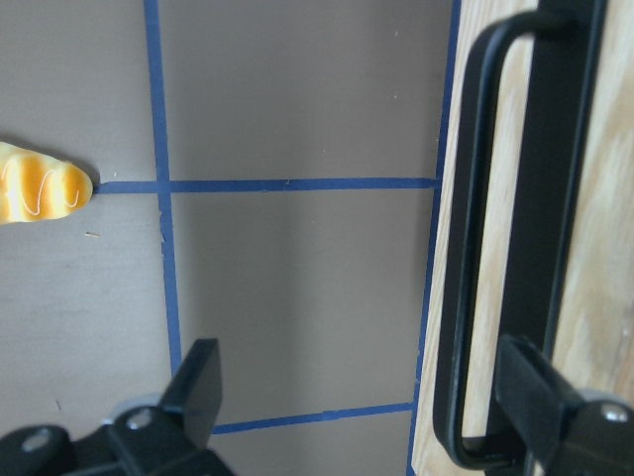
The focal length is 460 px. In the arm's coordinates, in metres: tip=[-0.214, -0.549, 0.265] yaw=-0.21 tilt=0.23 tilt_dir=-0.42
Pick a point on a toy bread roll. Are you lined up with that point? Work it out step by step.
Toy bread roll: at (43, 187)
Where the gripper would land: (279, 210)
Offset right in the picture ≈ -0.170 m
Offset up in the picture ≈ 0.031 m
Picture right, in the arm's axes = (cos(yaw), sin(yaw)) = (cos(-0.21), sin(-0.21)) = (0.978, -0.208)
Picture up, in the arm's axes = (-sin(yaw), cos(yaw)) = (0.208, 0.978)
Move = offset right * picture right + offset up * picture up = -0.170 * (0.978, -0.208) + 0.031 * (0.208, 0.978) = (-0.160, 0.066) m
Goal = tip + move = (-0.214, -0.549) + (-0.160, 0.066) = (-0.374, -0.483) m
Length of the move = sqrt((-0.160)^2 + 0.066^2) = 0.173 m
Lined up (within 0.02 m)? 0.173 >= 0.02, so no
